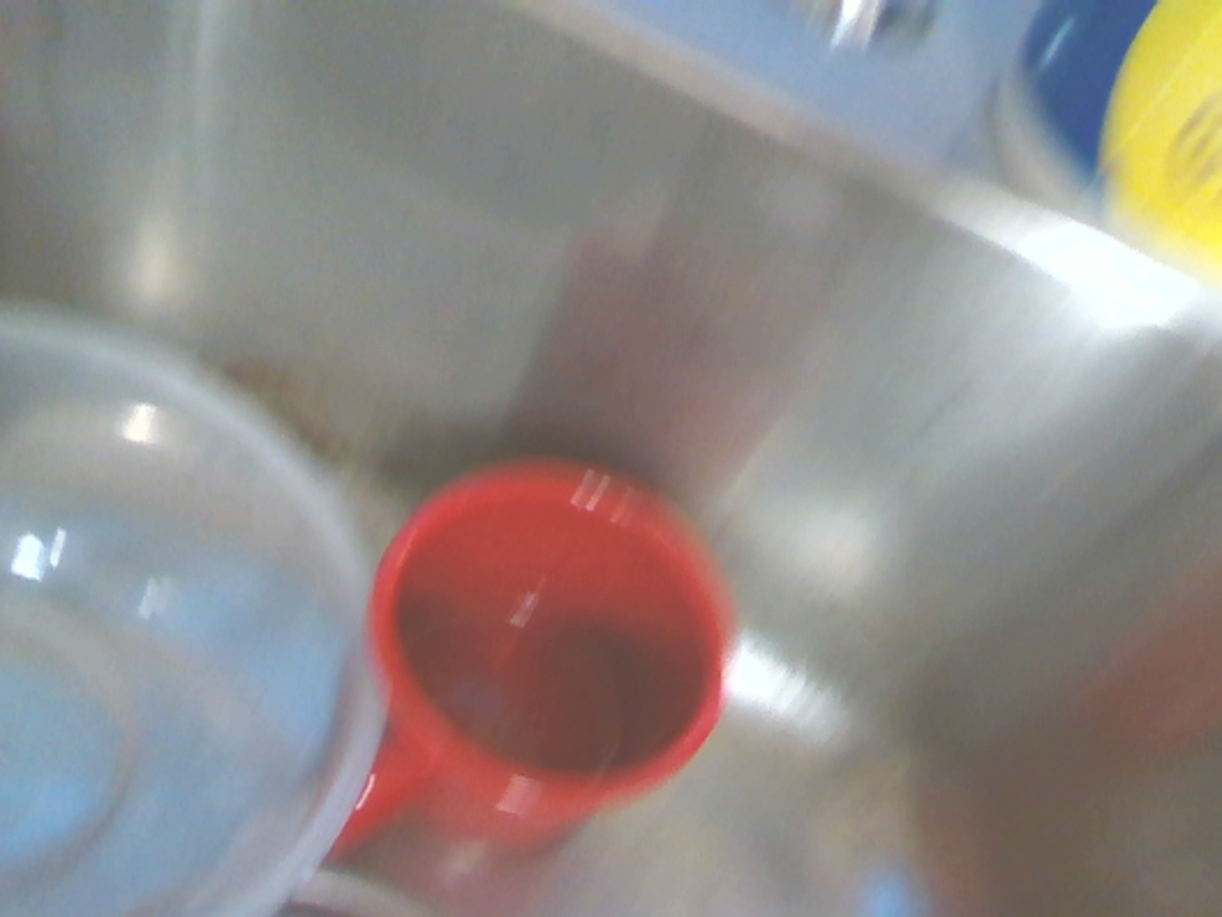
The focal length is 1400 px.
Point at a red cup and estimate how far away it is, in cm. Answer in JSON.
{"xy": [550, 622], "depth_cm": 39.4}
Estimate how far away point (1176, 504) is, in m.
0.323
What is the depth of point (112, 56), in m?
0.308
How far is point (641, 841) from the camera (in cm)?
39.0
